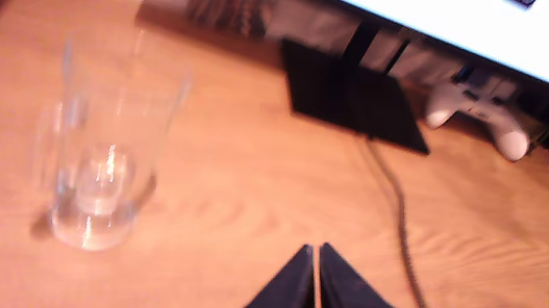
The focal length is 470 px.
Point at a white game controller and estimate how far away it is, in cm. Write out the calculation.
Location: (449, 98)
Endpoints: (429, 97), (528, 139)
Apparent size = √((528 - 429)² + (139 - 97)²) = 108 px
True size ≈ 15.3 cm
Distance = focal length · true size / apparent size = 470 · 15.3 / 108 = 66.6 cm
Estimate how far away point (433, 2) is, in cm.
49.8
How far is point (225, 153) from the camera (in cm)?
41.2
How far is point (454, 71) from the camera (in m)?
0.746
